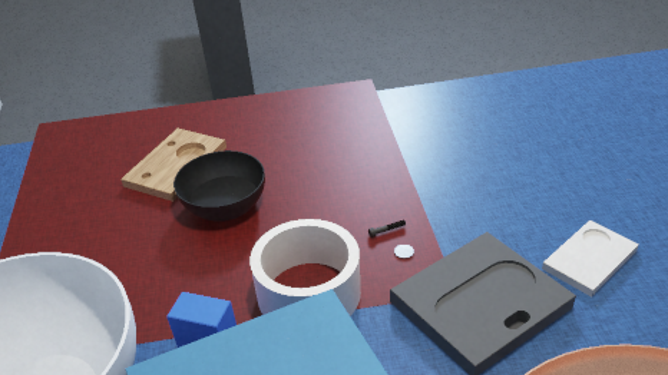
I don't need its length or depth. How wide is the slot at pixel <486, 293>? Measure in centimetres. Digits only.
4
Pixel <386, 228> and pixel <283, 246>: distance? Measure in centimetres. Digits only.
11
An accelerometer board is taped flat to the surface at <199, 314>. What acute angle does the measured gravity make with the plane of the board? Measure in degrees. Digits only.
89
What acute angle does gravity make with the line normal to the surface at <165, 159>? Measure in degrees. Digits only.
0
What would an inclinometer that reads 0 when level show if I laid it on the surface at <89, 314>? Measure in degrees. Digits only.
52
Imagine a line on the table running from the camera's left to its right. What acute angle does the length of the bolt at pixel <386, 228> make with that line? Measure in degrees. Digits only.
22
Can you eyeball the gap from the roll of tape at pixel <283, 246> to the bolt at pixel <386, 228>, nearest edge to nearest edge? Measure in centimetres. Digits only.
4
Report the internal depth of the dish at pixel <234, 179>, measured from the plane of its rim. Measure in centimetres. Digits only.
3
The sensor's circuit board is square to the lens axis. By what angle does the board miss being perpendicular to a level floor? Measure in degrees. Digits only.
39
